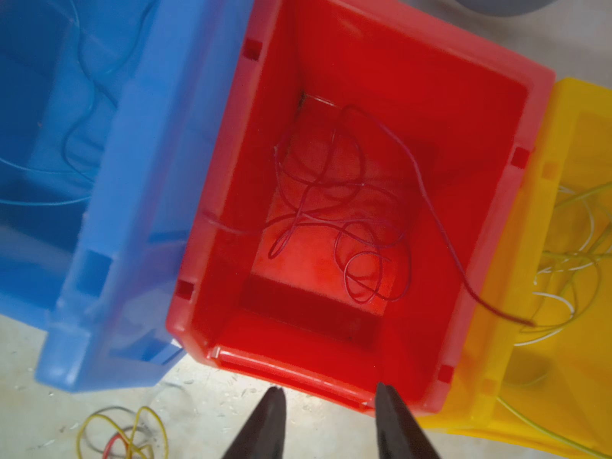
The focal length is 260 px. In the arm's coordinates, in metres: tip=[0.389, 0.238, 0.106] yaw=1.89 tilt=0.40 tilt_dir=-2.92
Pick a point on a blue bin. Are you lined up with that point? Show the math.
Blue bin: at (75, 266)
Spot straight below the gripper: (328, 312)
Gap right in the image ≈ -0.067 m
Gap up in the image ≈ 0.048 m
Image right, in the arm's axes = (cos(yaw), sin(yaw)) = (cos(1.89), sin(1.89)) = (-0.314, 0.949)
Image up, in the arm's axes = (-sin(yaw), cos(yaw)) = (-0.949, -0.314)
Move = gap right * image right + gap up * image up = -0.067 * (-0.314, 0.949) + 0.048 * (-0.949, -0.314) = (-0.025, -0.079) m
New position = tip + move = (0.389, 0.238) + (-0.025, -0.079) = (0.364, 0.159) m
Distance to move = sqrt((-0.025)^2 + (-0.079)^2) = 0.083 m
Lined up (within 0.02 m)? 0.083 >= 0.02, so no
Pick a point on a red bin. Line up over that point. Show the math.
Red bin: at (314, 295)
Spot straight below the gripper: (328, 312)
Gap right in the image ≈ -0.010 m
Gap up in the image ≈ 0.013 m
Image right, in the arm's axes = (cos(yaw), sin(yaw)) = (cos(1.89), sin(1.89)) = (-0.314, 0.949)
Image up, in the arm's axes = (-sin(yaw), cos(yaw)) = (-0.949, -0.314)
Move = gap right * image right + gap up * image up = -0.010 * (-0.314, 0.949) + 0.013 * (-0.949, -0.314) = (-0.009, -0.014) m
New position = tip + move = (0.389, 0.238) + (-0.009, -0.014) = (0.380, 0.224) m
Distance to move = sqrt((-0.009)^2 + (-0.014)^2) = 0.017 m
Lined up to begin with (within 0.02 m)? 0.017 < 0.02, so yes
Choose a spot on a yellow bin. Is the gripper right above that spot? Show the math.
Yellow bin: at (608, 383)
Spot straight below the gripper: (328, 312)
Gap right in the image ≈ 0.165 m
Gap up in the image ≈ -0.028 m
Image right, in the arm's axes = (cos(yaw), sin(yaw)) = (cos(1.89), sin(1.89)) = (-0.314, 0.949)
Image up, in the arm's axes = (-sin(yaw), cos(yaw)) = (-0.949, -0.314)
Move = gap right * image right + gap up * image up = 0.165 * (-0.314, 0.949) + (-0.028) * (-0.949, -0.314) = (-0.025, 0.165) m
New position = tip + move = (0.389, 0.238) + (-0.025, 0.165) = (0.364, 0.403) m
Distance to move = sqrt((-0.025)^2 + 0.165^2) = 0.167 m
Lined up (within 0.02 m)? 0.167 >= 0.02, so no
